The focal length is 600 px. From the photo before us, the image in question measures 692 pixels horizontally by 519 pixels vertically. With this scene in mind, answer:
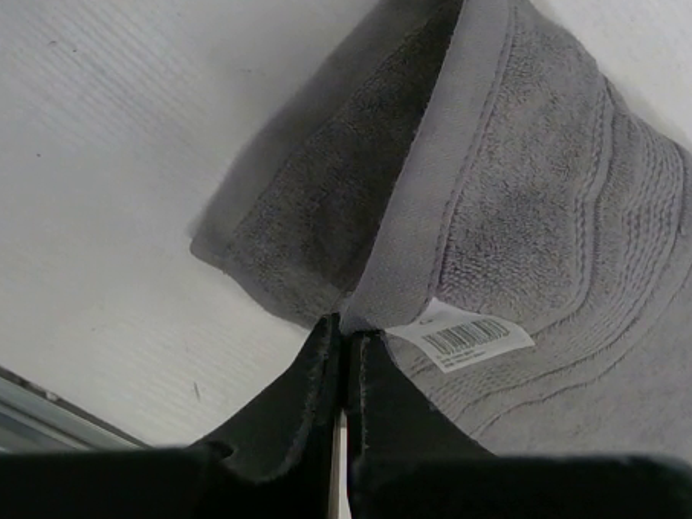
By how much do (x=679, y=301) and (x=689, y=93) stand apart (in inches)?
3.76

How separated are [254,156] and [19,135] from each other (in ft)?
0.263

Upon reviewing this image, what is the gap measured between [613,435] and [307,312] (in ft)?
0.598

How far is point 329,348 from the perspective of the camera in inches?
4.65

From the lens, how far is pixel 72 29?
19.8 cm

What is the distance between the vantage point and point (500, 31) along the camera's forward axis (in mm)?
179

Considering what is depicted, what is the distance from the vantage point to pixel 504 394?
10.91 inches

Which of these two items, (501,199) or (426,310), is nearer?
(426,310)

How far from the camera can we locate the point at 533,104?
194 mm

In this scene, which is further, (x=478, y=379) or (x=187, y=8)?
(x=478, y=379)

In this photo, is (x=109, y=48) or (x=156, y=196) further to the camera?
(x=156, y=196)

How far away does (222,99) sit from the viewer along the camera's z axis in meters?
0.215

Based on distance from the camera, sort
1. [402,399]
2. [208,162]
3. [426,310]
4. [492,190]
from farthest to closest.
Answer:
[208,162] → [492,190] → [426,310] → [402,399]

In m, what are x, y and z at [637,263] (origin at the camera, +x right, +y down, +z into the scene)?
(0.125, 0.002, 0.246)

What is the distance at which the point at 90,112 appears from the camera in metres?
0.210

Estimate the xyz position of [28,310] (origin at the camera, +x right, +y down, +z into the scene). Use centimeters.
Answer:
(-12.2, 1.9, 23.9)

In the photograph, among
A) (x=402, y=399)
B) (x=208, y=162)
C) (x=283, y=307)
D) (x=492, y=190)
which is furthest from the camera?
(x=283, y=307)

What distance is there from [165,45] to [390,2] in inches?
3.13

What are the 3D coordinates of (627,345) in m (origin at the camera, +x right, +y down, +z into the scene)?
(0.132, 0.041, 0.273)

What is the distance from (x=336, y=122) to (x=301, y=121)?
1.3 centimetres

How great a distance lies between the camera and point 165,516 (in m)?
0.033

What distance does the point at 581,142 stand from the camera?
0.211m
